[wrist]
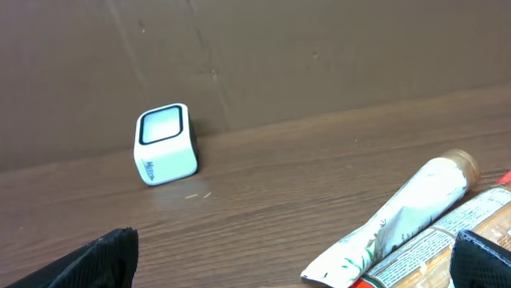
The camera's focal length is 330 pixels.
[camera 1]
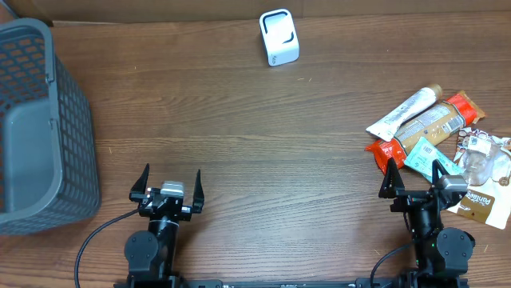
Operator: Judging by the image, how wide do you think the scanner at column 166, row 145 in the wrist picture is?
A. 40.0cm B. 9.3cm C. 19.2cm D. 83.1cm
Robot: B
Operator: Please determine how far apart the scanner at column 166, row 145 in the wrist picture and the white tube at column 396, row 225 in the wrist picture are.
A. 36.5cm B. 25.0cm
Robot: A
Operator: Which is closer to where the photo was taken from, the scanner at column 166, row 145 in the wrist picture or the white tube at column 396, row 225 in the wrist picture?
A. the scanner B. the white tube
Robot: B
